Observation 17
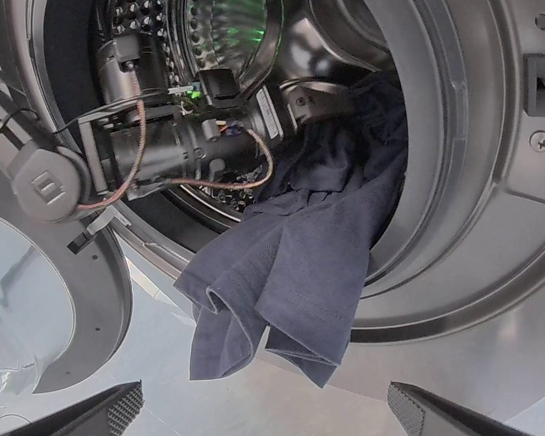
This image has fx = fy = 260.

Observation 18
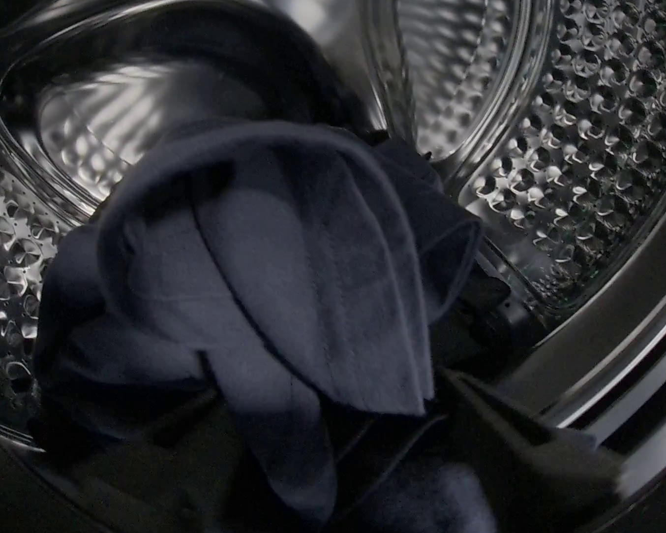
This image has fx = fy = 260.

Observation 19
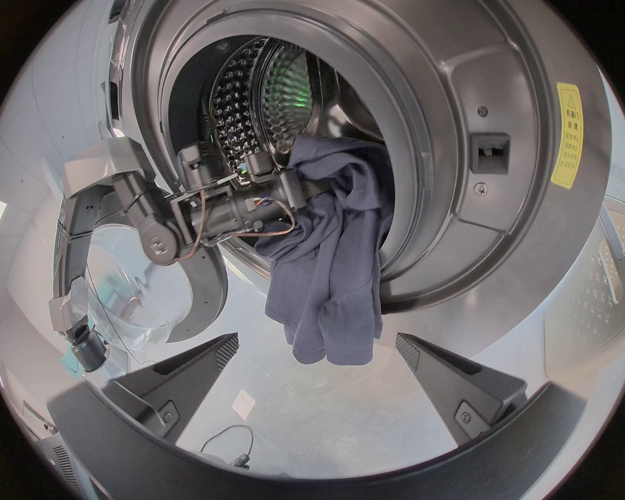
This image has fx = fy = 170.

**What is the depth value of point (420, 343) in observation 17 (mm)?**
Around 184 mm.

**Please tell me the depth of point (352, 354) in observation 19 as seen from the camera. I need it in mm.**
Roughly 183 mm from the viewpoint.

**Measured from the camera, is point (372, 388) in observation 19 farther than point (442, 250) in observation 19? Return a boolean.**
True

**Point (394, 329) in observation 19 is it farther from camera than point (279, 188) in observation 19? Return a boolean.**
True

